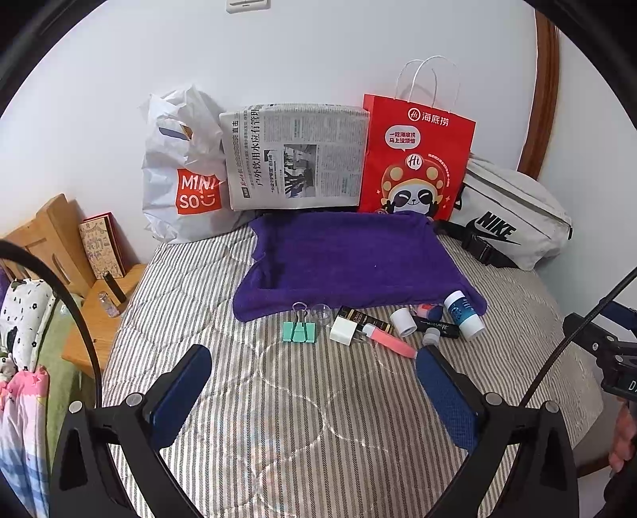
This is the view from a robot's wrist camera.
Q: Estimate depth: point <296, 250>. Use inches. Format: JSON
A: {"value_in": 17}
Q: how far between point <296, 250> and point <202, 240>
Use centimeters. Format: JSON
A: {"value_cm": 20}
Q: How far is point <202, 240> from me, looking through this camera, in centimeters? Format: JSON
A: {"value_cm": 47}
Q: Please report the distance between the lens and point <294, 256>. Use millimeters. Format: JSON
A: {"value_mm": 428}
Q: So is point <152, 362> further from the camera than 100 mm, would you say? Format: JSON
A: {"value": true}
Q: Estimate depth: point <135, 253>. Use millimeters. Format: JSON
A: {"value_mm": 648}
